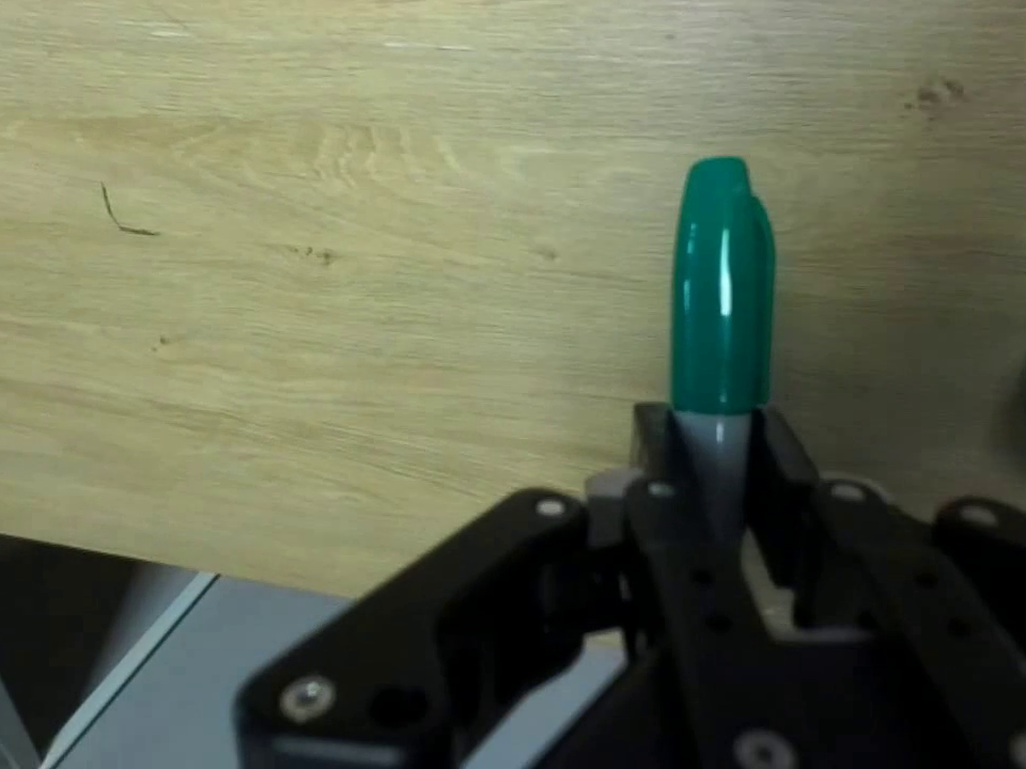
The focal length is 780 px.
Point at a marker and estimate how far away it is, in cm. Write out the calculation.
Location: (720, 293)
Edge pixels: (671, 345), (769, 350)
Span in pixels = sqrt((769 - 671)^2 + (350 - 345)^2) = 98 px
Real span ≈ 1.9 cm
Distance from the camera = focal length * real span / span in pixels = 780 * 1.9 / 98 = 15.1 cm
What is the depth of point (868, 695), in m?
0.087
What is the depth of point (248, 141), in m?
0.404
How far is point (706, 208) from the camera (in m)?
0.154
